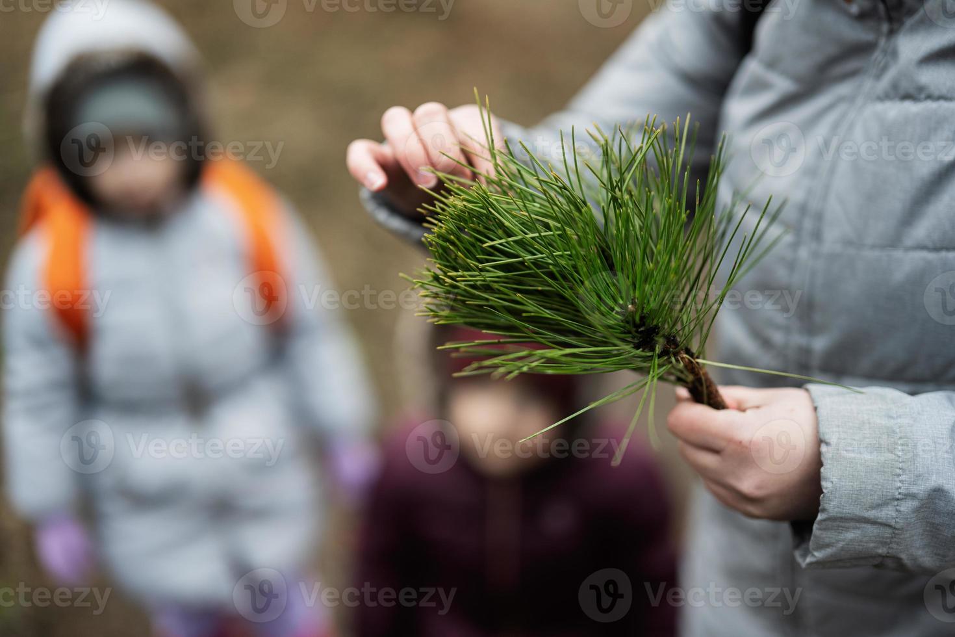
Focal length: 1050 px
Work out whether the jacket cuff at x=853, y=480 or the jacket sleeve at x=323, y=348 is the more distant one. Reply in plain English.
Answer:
Of the pair the jacket cuff at x=853, y=480 and the jacket sleeve at x=323, y=348, the one farther out is the jacket sleeve.
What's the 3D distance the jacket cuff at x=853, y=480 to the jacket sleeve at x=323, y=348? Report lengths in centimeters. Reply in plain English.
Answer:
The distance of the jacket cuff at x=853, y=480 from the jacket sleeve at x=323, y=348 is about 79.0 cm.
